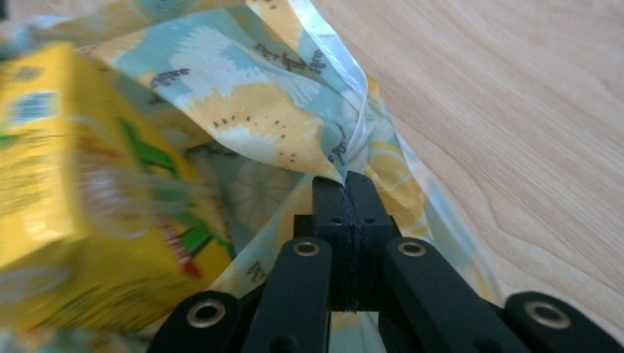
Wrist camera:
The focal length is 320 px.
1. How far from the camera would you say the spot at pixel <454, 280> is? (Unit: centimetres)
Looks like 6.0 centimetres.
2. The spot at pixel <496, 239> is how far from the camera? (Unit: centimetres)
Close to 15.0 centimetres.
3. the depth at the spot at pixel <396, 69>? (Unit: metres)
Depth: 0.205 metres.
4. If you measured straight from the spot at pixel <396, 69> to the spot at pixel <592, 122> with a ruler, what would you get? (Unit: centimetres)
Approximately 10.9 centimetres.
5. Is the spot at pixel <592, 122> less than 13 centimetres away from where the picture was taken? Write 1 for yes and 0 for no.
0
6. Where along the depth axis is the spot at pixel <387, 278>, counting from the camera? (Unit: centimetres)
Roughly 6.8 centimetres from the viewpoint.
